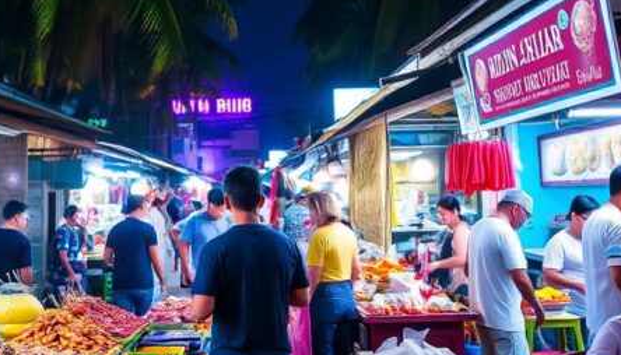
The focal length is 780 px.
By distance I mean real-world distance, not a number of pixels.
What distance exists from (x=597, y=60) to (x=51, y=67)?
15.3 metres

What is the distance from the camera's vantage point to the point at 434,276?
12499 millimetres

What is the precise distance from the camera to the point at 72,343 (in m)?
5.19

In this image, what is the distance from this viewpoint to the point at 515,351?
22.9ft

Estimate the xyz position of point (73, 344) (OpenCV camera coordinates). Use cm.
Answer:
(-159, 111, 520)

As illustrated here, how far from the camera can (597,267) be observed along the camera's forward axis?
635 centimetres

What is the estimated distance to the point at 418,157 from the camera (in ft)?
61.2

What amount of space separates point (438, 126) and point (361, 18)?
20.3 ft

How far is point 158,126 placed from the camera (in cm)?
2736

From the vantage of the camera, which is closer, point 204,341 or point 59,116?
point 204,341

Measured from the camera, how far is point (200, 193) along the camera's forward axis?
147 feet

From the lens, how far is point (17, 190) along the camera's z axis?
525 inches

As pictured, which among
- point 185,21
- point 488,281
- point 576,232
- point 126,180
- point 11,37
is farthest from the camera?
point 126,180

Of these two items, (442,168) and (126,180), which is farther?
(126,180)

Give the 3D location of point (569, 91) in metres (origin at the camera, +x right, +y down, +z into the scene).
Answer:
(1.79, -0.61, 5.52)

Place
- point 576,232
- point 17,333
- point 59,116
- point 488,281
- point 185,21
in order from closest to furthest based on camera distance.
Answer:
point 17,333, point 488,281, point 576,232, point 59,116, point 185,21

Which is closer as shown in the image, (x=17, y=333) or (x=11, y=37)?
(x=17, y=333)

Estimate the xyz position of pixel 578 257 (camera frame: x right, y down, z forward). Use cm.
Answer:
(284, 84, 865)

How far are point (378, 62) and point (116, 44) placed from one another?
870cm

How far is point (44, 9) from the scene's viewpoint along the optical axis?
48.9ft

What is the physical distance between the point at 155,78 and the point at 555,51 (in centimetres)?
1805

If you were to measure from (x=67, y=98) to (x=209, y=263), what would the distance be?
22.1 meters

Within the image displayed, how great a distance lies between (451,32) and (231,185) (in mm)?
4597
